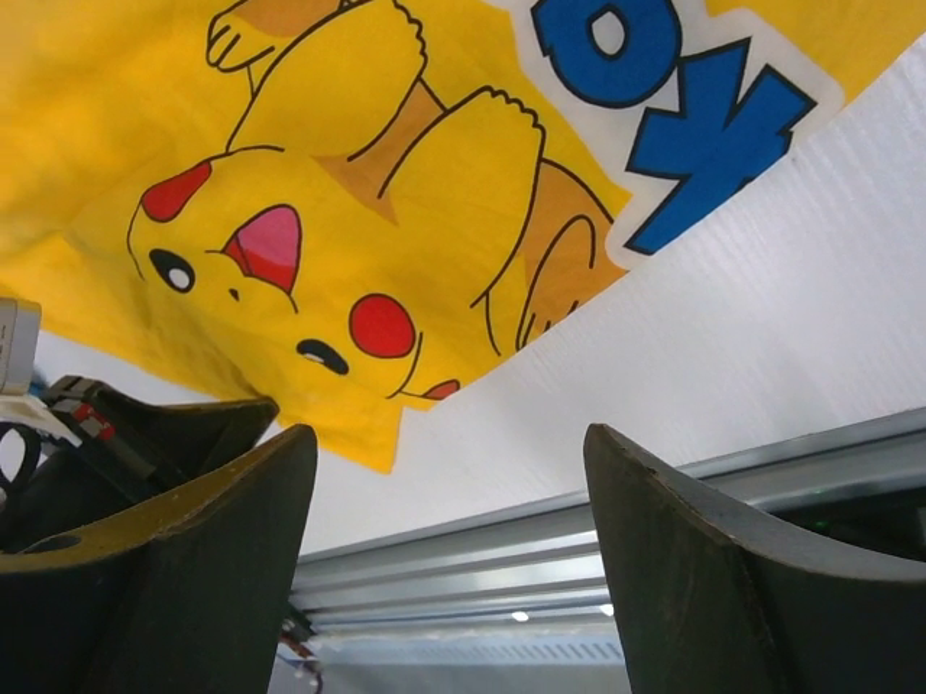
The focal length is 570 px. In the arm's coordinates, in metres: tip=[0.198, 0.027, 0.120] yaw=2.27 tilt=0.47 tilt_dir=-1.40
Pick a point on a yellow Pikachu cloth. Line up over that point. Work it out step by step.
Yellow Pikachu cloth: pixel (326, 206)
Going straight down, the gripper lands at: (557, 257)
Offset right in the picture ≈ -0.108 m
Offset up in the picture ≈ 0.004 m
Picture right, in the arm's axes = (cos(yaw), sin(yaw)) = (cos(2.27), sin(2.27)) = (-0.644, 0.765)
Picture up, in the arm's axes = (-sin(yaw), cos(yaw)) = (-0.765, -0.644)
Move = offset right · picture right + offset up · picture up = -0.108 · (-0.644, 0.765) + 0.004 · (-0.765, -0.644) = (0.066, -0.085) m
New position = tip + move = (0.198, 0.027) + (0.066, -0.085) = (0.264, -0.058) m
Length of the move = √(0.066² + (-0.085)²) = 0.108 m
Lined up before moving (within 0.02 m)? 0.108 ≥ 0.02, so no
